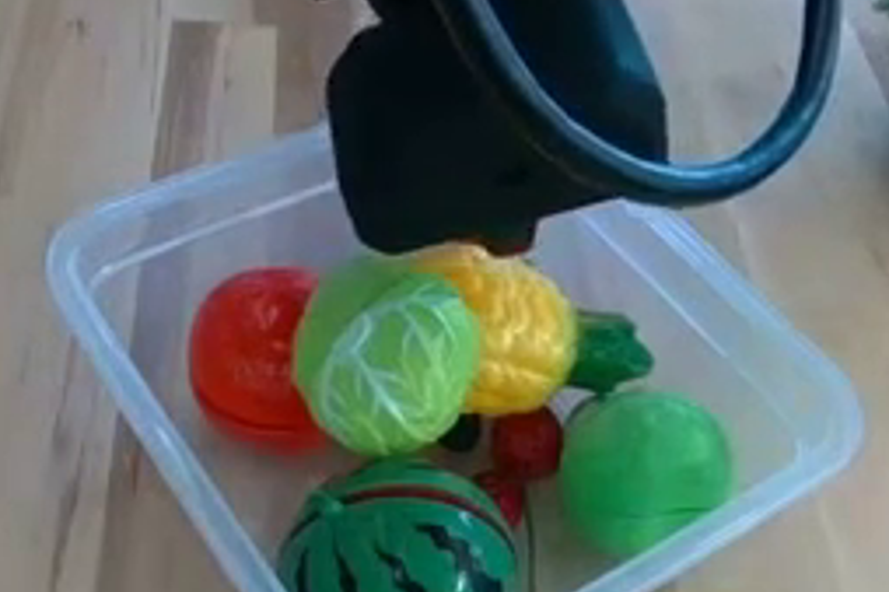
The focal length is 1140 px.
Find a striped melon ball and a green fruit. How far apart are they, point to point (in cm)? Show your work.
Striped melon ball: at (397, 544), depth ≈ 27.5 cm
Green fruit: at (390, 331), depth ≈ 28.6 cm
Difference across the image ≈ 5.3 cm
Depth difference = 28.6 − 27.5 = 1.1 cm
Distance = √(difference across the image² + depth difference²) = √(5.3² + 1.1²) = 5.4 cm
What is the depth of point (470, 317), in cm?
30.6
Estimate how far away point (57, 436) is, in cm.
36.7
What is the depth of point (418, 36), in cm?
24.2
